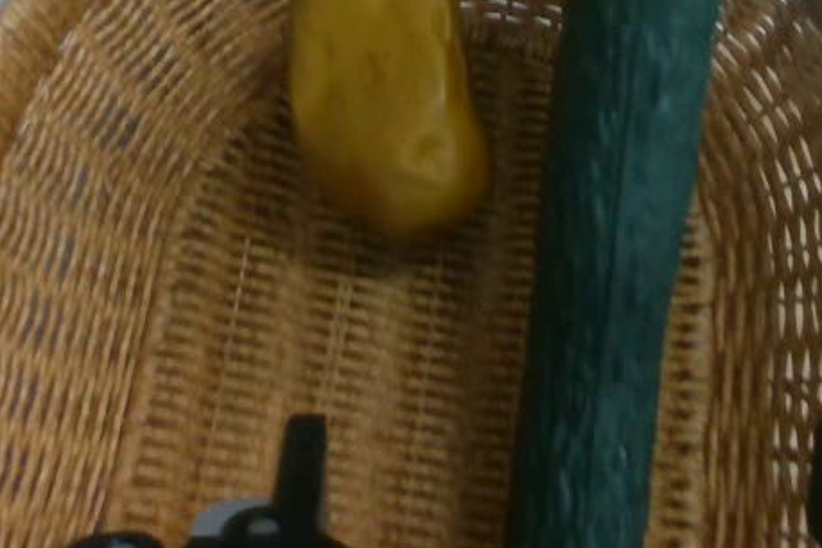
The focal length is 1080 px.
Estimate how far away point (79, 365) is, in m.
0.328
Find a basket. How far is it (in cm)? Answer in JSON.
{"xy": [40, 234], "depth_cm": 32.1}
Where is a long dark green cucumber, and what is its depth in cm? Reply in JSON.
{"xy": [627, 220], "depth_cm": 26.8}
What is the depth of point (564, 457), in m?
0.273
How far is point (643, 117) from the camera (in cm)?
26.3
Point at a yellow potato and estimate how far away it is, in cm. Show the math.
Position in the image: (384, 92)
Opposite edges: (290, 109), (468, 71)
Span in the image = sqrt((468 - 290)^2 + (109 - 71)^2) = 182 px
Real span: about 5.4 cm
Distance from the camera = focal length * real span / span in the image = 1080 * 5.4 / 182 = 32.0 cm
